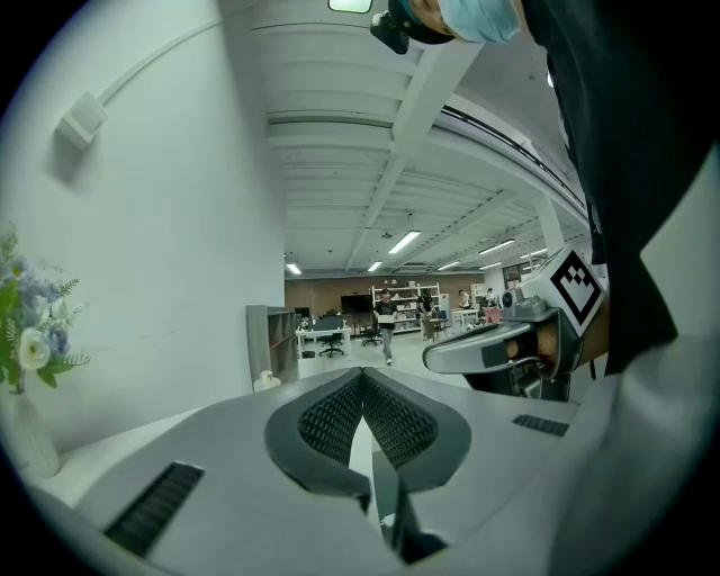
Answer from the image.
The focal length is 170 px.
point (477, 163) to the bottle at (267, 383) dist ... 2.99 meters
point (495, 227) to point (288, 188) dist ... 4.72 meters
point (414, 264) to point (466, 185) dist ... 3.01 meters
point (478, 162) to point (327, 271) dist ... 4.47 meters
